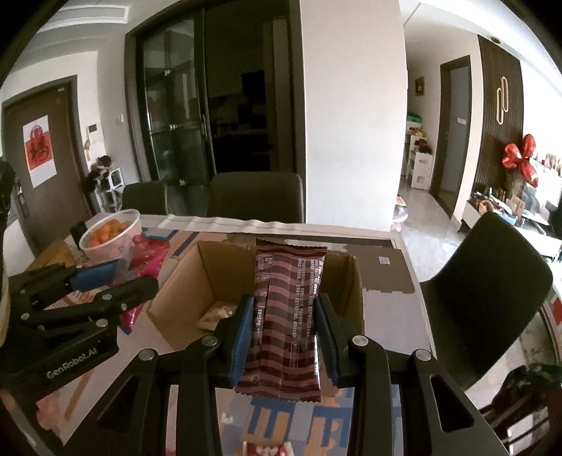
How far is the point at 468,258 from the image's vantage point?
0.504 metres

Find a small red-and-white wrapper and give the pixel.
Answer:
[267, 449]

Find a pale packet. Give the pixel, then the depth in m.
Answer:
[216,313], 0.316 m

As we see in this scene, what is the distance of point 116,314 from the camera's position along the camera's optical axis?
0.306 ft

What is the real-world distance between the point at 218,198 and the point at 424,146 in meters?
3.401

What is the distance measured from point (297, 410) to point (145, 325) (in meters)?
0.325

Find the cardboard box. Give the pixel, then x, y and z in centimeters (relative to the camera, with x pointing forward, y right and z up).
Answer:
(186, 281), at (28.5, -14.0, -5.7)

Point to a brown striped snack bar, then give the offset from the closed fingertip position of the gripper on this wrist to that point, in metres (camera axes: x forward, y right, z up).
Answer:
(286,315), offset (-0.018, 0.000, -0.003)

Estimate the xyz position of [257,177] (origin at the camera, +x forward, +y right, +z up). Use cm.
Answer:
(75.8, -9.8, 23.1)

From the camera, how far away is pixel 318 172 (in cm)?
129.3

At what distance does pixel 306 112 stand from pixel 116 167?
1.934 m

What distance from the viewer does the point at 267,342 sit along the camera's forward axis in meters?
0.103

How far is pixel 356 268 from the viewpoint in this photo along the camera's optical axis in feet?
0.821

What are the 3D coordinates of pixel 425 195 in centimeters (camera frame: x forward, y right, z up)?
(277.3, 217.0, 71.2)

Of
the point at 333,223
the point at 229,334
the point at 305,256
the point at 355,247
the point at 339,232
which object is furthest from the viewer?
the point at 333,223

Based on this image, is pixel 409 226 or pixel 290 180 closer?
pixel 290 180

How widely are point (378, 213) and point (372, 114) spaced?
0.651m

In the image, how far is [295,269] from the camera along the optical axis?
0.127 metres

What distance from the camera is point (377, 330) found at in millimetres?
332

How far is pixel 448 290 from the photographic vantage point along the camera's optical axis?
1.856ft

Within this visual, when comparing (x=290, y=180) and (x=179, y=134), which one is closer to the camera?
(x=290, y=180)
